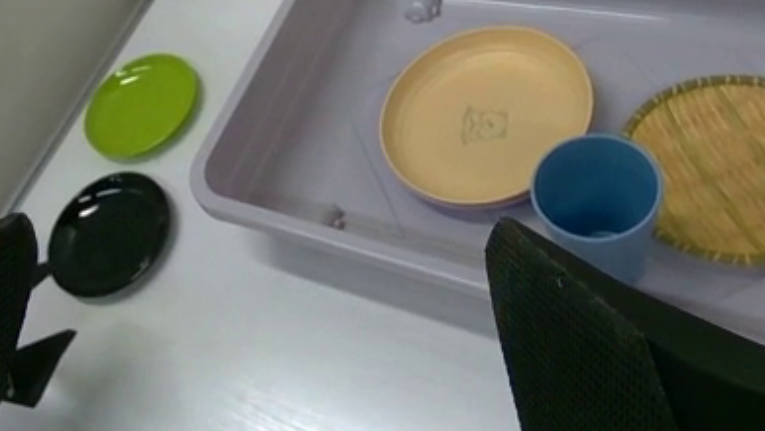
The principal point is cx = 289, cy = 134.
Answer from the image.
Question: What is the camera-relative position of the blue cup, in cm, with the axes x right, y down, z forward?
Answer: (23.6, 3.8, 59.0)

